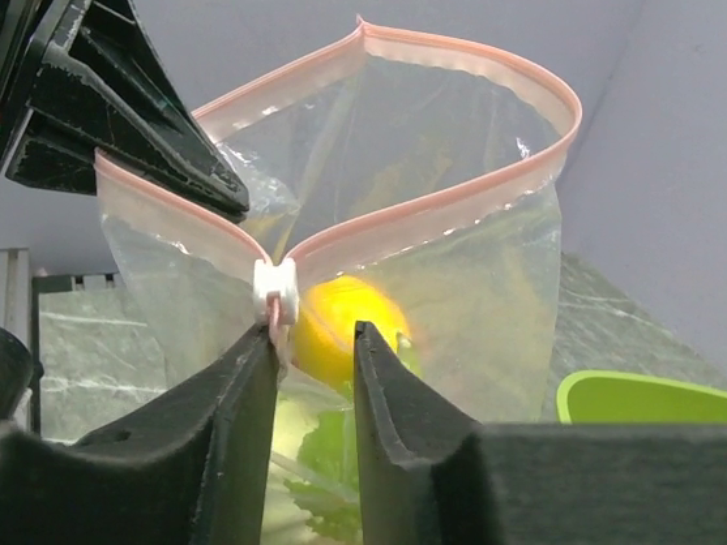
depth from camera for the spot at pixel (628,95)
Answer in centimetres. Answer: 76.1 centimeters
How far does the spot at pixel (47,403) lie from the point of view of this shot? Answer in centimetres. Answer: 42.8 centimeters
distance camera the spot at pixel (158,412)
Answer in centimetres. Answer: 8.4 centimeters
the spot at pixel (725,211) vs the spot at pixel (251,479), which is further away Answer: the spot at pixel (725,211)
Which is at less depth: the spot at pixel (714,174) or the spot at pixel (375,151)? Answer: the spot at pixel (375,151)
